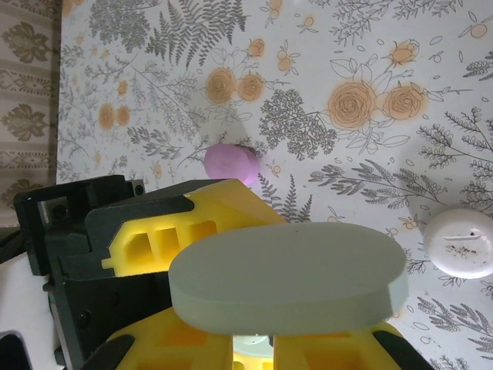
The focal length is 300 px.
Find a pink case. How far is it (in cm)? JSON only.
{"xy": [231, 163], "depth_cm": 29.9}
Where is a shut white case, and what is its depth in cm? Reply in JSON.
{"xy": [461, 243], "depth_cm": 20.7}
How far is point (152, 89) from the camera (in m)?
0.395
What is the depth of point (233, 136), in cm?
33.0
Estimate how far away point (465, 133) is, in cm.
21.9
